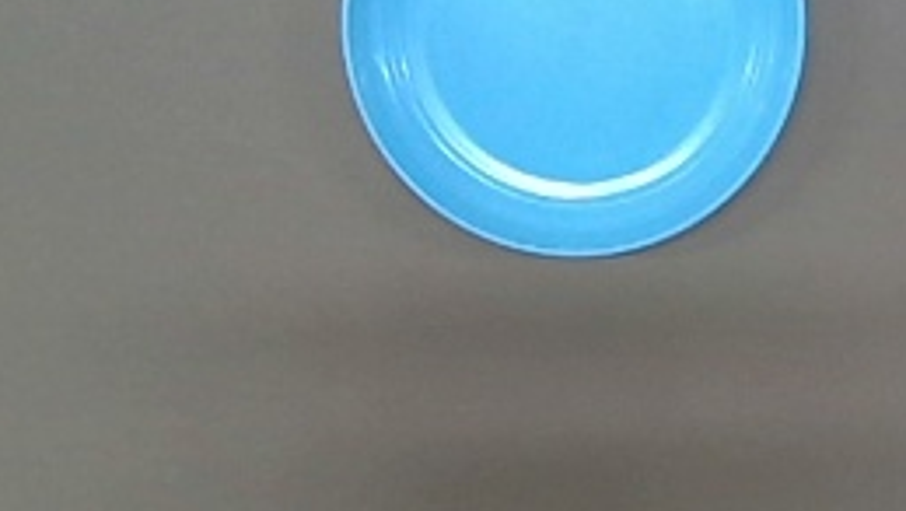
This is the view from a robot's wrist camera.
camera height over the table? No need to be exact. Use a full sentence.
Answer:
The camera is 24 inches above the table.
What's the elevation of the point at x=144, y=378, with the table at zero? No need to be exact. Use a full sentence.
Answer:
Relative to the table, the height of the point at x=144, y=378 is 0 inches.
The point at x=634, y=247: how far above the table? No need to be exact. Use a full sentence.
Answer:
Measured up from the table, the point at x=634, y=247 is at 1 inch.
